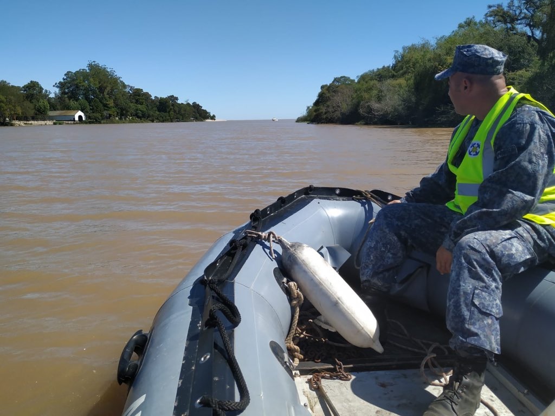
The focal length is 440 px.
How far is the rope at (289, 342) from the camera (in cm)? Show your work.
Endpoints: (294, 282), (294, 367)
Real size ~ 39.4 cm
Size in pixels = 367 - 282 = 85 px
Distance = focal length * real size / size in pixels = 440 * 39.4 / 85 = 204.0 cm
